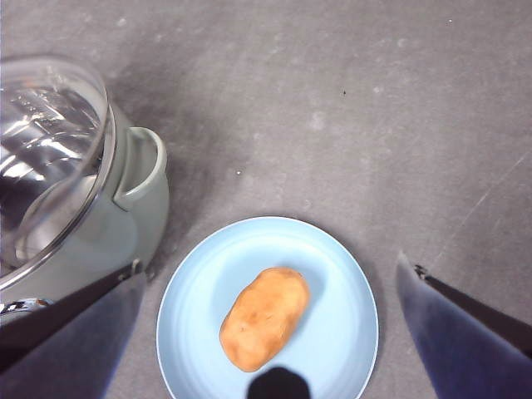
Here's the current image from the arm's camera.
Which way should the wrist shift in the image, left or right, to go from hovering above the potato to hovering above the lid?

left

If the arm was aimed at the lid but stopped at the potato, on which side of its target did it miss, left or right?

right

